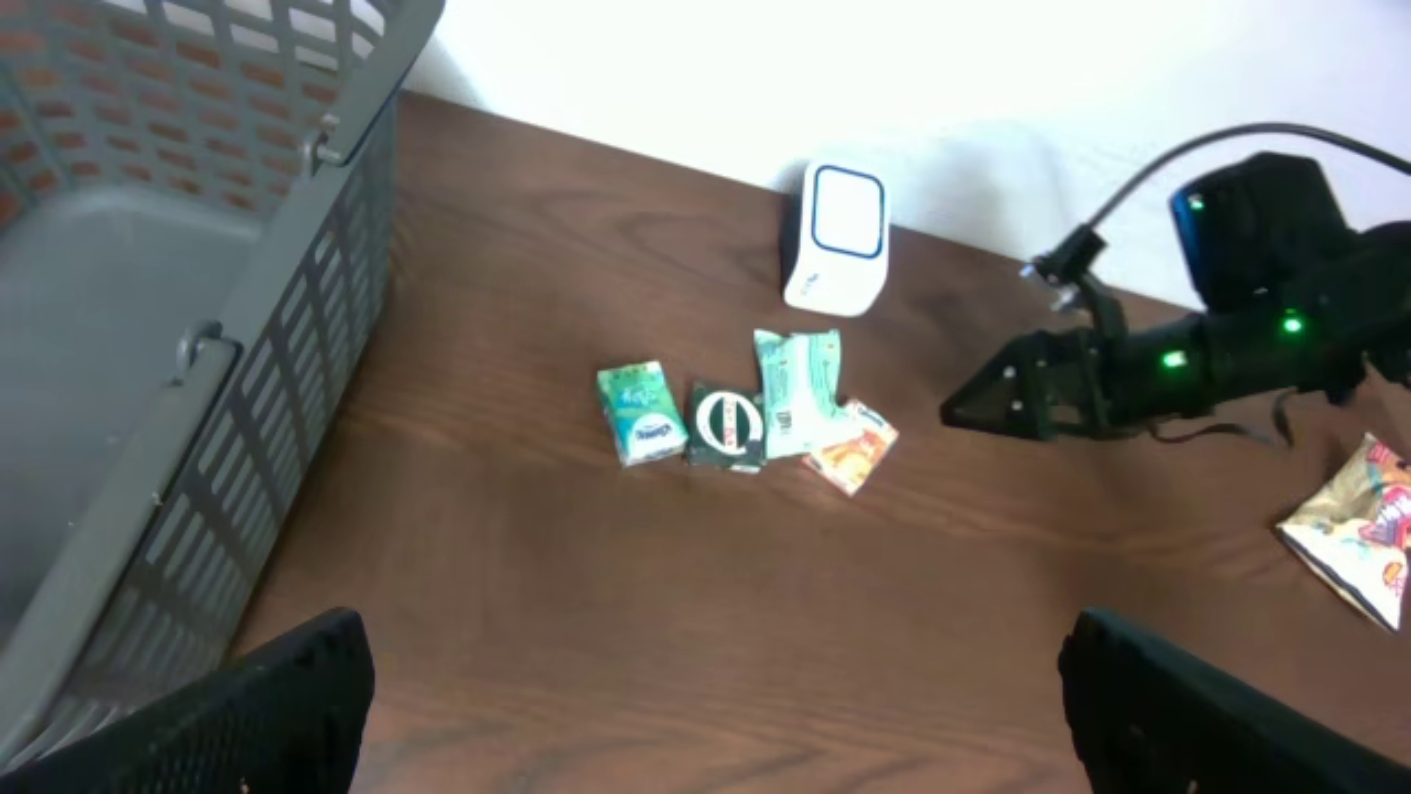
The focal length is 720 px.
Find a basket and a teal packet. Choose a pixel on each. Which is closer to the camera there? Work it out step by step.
Basket: pixel (199, 111), depth ≈ 47.1 cm
Teal packet: pixel (633, 393), depth ≈ 55.7 cm
Compare the depths: 47.1 < 55.7
Closer to the camera: basket
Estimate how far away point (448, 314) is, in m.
0.574
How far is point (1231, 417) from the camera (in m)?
0.806
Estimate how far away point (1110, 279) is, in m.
0.843
